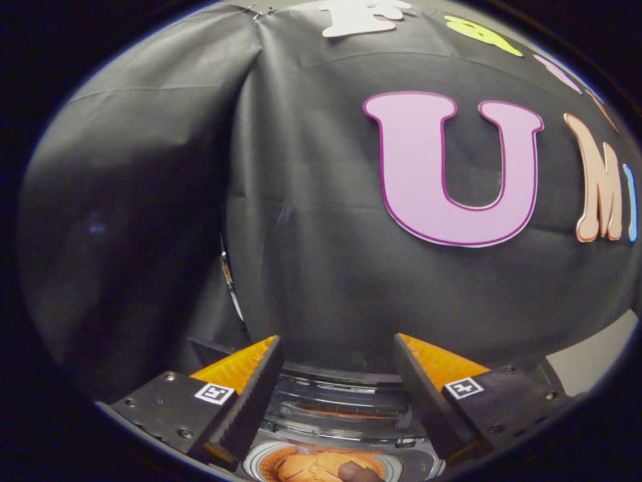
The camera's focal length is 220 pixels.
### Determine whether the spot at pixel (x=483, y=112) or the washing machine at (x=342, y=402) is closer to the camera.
washing machine at (x=342, y=402)

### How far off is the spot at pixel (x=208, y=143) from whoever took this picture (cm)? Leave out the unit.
26

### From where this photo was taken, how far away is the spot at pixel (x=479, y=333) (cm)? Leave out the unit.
31

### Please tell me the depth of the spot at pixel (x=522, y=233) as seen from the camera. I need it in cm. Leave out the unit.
25

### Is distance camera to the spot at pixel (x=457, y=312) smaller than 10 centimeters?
no

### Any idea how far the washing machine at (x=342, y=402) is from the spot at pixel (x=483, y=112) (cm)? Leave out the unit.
49

